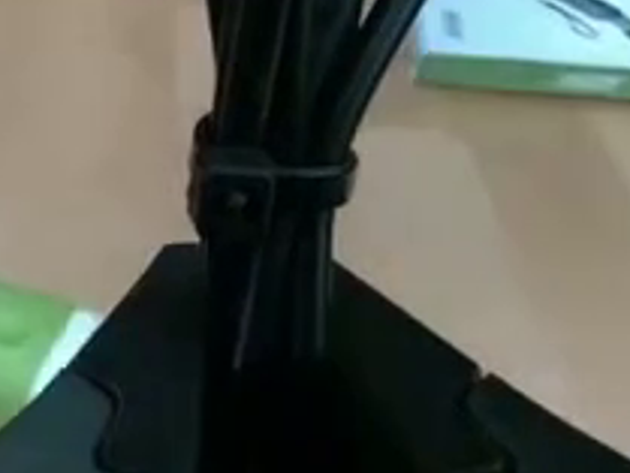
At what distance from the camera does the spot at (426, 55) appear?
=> 35.9cm.
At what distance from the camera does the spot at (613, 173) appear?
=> 34.6cm.
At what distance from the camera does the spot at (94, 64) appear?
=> 35.6cm.
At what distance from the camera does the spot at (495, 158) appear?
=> 34.5cm.
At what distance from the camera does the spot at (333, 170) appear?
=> 8.7cm.
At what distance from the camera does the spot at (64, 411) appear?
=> 6.7cm.
